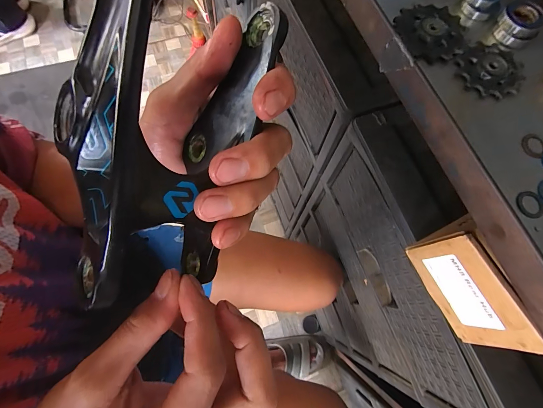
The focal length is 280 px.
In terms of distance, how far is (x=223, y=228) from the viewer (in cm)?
14.4

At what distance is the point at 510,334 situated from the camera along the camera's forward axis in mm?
190

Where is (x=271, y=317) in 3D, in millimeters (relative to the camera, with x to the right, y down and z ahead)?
(-1, 391, 963)

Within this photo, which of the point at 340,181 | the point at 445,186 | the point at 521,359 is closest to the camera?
the point at 521,359

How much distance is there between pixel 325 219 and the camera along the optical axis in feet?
1.765

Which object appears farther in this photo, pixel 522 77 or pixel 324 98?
pixel 324 98

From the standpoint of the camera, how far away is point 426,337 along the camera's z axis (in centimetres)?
31.1

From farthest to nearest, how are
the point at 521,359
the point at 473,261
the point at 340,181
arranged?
the point at 340,181 → the point at 521,359 → the point at 473,261

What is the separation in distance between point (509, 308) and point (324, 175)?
30.6 centimetres

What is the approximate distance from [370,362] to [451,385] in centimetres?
27.5

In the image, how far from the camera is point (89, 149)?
0.405ft

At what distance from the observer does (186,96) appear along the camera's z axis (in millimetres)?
169

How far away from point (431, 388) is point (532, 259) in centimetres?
28.9

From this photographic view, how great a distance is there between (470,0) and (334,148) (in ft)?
0.678

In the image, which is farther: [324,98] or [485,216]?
[324,98]

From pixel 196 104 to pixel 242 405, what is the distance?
0.565ft

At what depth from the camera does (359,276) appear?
452 millimetres

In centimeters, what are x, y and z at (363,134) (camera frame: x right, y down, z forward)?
(10.5, -8.0, 31.8)

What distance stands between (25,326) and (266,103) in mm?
263

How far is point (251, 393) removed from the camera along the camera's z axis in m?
0.145

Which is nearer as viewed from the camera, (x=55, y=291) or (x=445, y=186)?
(x=55, y=291)

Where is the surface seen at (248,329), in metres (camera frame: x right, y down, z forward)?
(-0.013, 0.069, 0.154)

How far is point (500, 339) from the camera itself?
201 mm
